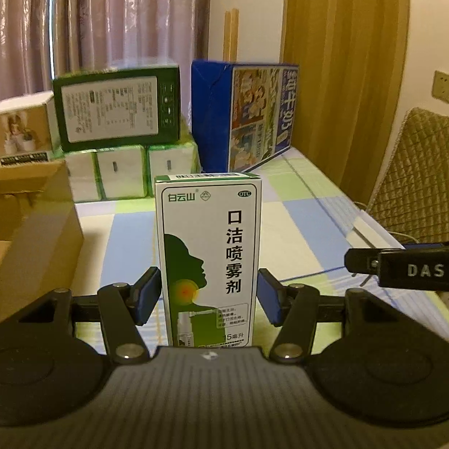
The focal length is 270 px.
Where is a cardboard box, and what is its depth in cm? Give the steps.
Position in the image: (207, 215)
Edge pixels: (160, 261), (257, 259)
Apparent size = sqrt((257 - 160)^2 + (261 - 259)^2) = 97 px
Actual size: about 5.3 cm
Distance from the camera = focal length * actual size / apparent size = 270 * 5.3 / 97 = 14.8 cm
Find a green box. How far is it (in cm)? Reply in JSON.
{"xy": [114, 107], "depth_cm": 38.1}
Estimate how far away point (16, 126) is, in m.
0.377
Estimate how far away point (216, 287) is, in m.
0.145
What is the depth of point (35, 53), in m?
1.025
